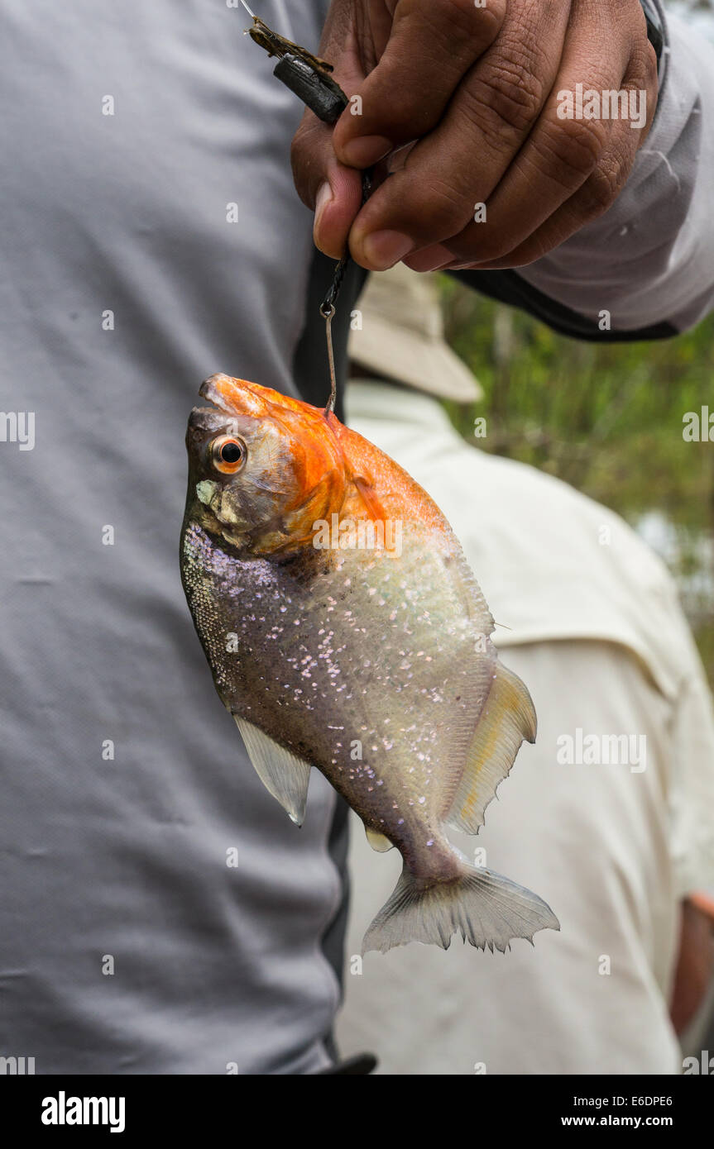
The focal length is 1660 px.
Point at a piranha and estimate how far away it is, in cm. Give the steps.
Pixel: (356, 650)
Endpoints: (222, 374), (502, 949)
Size in pixels = √((502 − 222)² + (949 − 374)²) = 640 px
True size ≈ 16.0 cm
Depth = focal length × true size ÷ size in pixels = 1660 × 16.0 ÷ 640 = 41.5 cm
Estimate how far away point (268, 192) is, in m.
0.545
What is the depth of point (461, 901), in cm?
41.0
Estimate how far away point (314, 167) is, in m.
0.452
